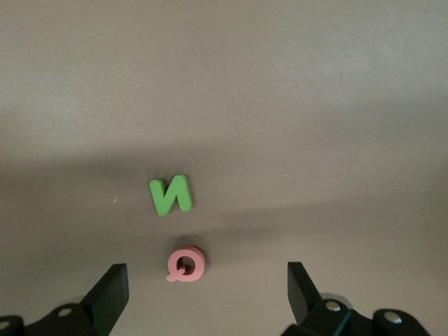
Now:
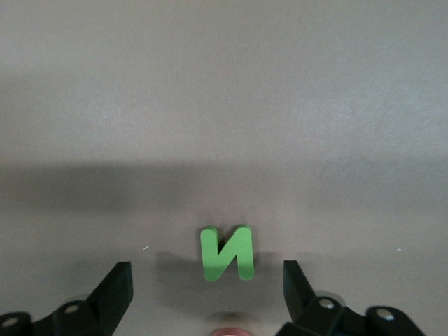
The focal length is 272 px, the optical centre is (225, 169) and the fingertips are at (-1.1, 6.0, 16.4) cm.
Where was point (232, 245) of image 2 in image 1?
[172, 188]
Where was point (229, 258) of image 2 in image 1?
[171, 198]
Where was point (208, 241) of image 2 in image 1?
[155, 188]
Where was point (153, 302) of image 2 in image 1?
[127, 236]
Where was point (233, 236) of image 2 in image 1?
[172, 182]
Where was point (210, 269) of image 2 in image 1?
[160, 207]
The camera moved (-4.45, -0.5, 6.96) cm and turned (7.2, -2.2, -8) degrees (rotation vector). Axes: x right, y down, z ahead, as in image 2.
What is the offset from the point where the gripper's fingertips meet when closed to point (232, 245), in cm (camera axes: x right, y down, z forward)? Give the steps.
Match in image 1: (172, 188)
Lens distortion: small
With the camera's turn undone = (172, 188) rotated by (-7.2, 2.2, 8) degrees = (177, 216)
Disparity in x = 177 − 232 = -55 px
Pixels from centre = 177 − 225 = -48 px
Depth = (focal length × move right − pixels from centre × move ahead) / disparity = (272 × (-4.45) − (-48) × 6.96) / (-55) = (-1210.4 − (-334.08)) / (-55) = -876.32 / (-55) = 15.9 cm
Right of the camera = (x − centre x) × depth / focal length = (232 − 225) × 15.9 / 272 = 0.4 cm
Down from the camera = (y − centre y) × depth / focal length = (245 − 169) × 15.9 / 272 = 4.4 cm
Offset = (right, down, depth) − fingertips = (0.4, 4.4, 15.9) − (-1.1, 6.0, 16.4) = (1.5, -1.6, -0.5) cm
Between the fingers? maybe
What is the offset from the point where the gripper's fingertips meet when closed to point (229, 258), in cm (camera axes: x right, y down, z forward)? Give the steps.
Match in image 1: (171, 198)
Lens distortion: small
With the camera's turn undone = (171, 198) rotated by (-7.2, 2.2, 8) degrees = (175, 226)
Disparity in x = 175 − 229 = -54 px
Pixels from centre = 175 − 225 = -50 px
Depth = (focal length × move right − pixels from centre × move ahead) / disparity = (272 × (-4.45) − (-50) × 6.96) / (-54) = (-1210.4 − (-348)) / (-54) = -862.4 / (-54) = 16.0 cm
Right of the camera = (x − centre x) × depth / focal length = (229 − 225) × 16.0 / 272 = 0.2 cm
Down from the camera = (y − centre y) × depth / focal length = (258 − 169) × 16.0 / 272 = 5.2 cm
Offset = (right, down, depth) − fingertips = (0.2, 5.2, 16.0) − (-1.1, 6.0, 16.4) = (1.3, -0.8, -0.4) cm
Between the fingers? yes
